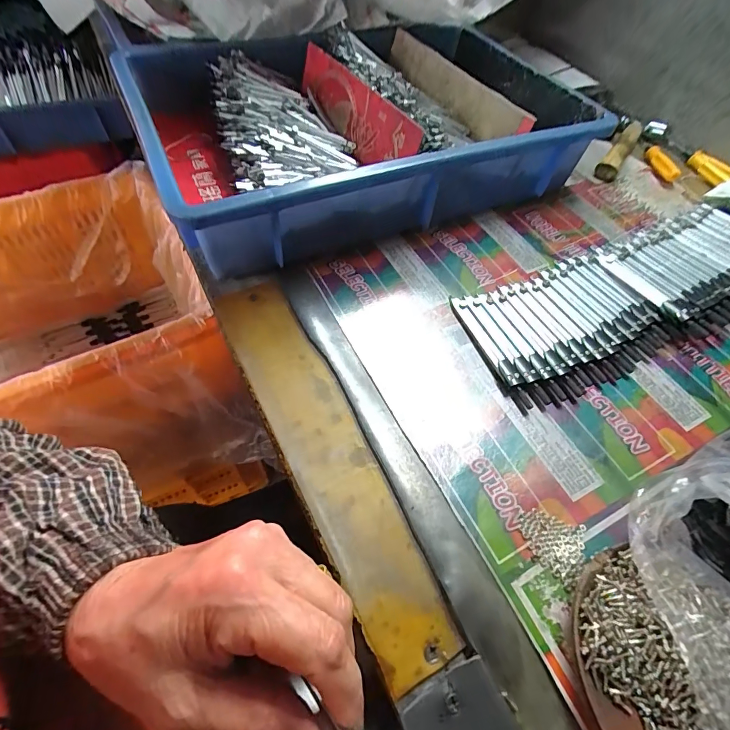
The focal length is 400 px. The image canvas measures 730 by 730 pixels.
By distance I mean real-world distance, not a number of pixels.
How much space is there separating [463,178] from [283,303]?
196 mm

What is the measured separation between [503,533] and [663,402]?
0.566 feet

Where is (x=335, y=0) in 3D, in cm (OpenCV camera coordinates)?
(-3.0, -36.6, 39.6)

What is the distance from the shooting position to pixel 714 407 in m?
0.301

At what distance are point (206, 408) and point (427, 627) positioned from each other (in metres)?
0.450

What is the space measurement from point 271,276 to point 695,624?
34.9 cm

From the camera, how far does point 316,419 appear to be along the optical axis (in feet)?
0.888

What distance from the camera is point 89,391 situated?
18.08 inches

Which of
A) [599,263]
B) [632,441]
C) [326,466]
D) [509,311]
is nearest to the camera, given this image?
[326,466]

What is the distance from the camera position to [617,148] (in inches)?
18.78

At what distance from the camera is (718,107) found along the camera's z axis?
0.470 meters

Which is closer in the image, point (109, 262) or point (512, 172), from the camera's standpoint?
point (512, 172)

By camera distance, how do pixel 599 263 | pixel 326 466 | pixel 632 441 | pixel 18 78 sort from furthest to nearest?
1. pixel 18 78
2. pixel 599 263
3. pixel 632 441
4. pixel 326 466

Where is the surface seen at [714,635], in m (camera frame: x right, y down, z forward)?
(0.165, 0.128, 0.187)

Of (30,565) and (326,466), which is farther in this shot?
(326,466)

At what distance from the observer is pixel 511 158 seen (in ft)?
1.183

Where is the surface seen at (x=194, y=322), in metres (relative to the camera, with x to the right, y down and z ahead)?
(-0.199, -0.050, 0.461)

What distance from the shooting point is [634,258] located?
0.374 metres

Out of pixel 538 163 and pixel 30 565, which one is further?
pixel 538 163

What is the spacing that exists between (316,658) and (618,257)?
40.4cm

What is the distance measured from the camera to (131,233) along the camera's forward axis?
0.659m

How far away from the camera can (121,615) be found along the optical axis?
0.473ft

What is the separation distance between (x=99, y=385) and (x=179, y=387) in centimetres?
8.5
